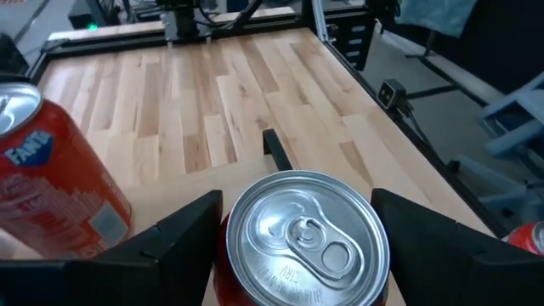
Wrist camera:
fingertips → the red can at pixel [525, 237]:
10.9 inches.
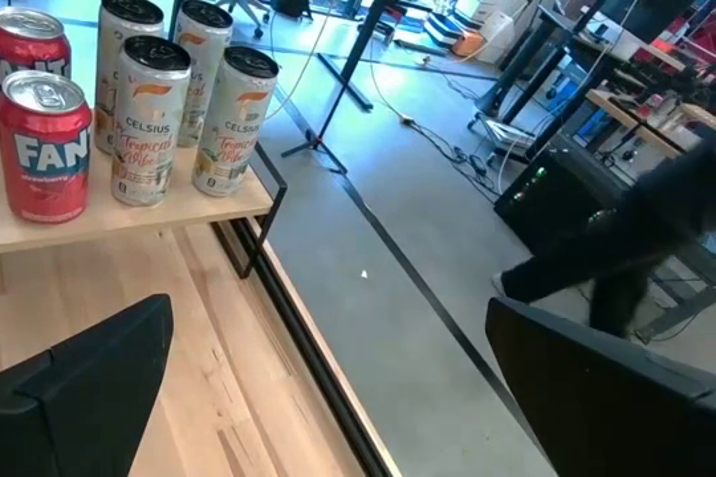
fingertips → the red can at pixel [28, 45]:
15.5 inches.
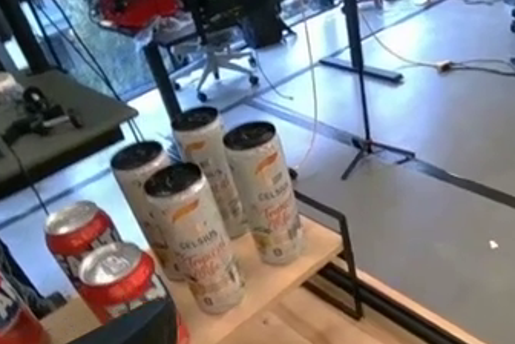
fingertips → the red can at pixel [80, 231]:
17.6 inches.
